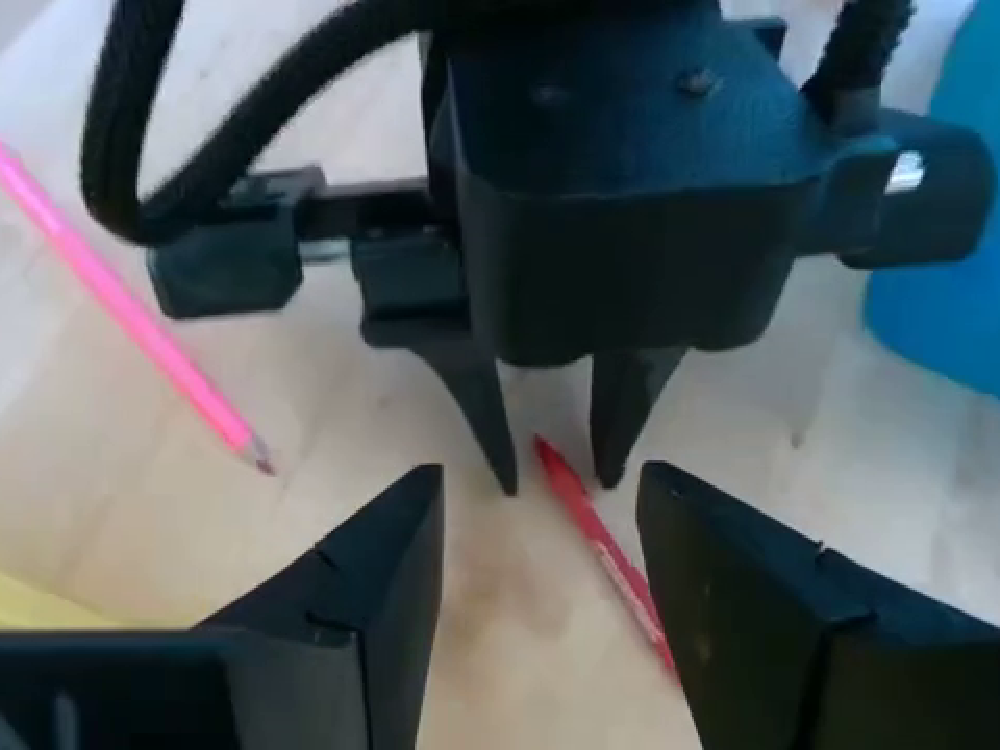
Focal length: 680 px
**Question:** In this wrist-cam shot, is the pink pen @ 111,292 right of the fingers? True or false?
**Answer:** False

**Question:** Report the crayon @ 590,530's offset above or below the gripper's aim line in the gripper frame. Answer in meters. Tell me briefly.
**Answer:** You'd move 0.058 m down.

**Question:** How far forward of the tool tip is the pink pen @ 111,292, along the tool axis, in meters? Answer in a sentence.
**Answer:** The axial distance from the jaws to the pink pen @ 111,292 is 0.127 m.

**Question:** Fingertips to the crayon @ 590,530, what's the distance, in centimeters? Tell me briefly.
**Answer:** Measured from the fingertips, the crayon @ 590,530 is 10.5 cm away.

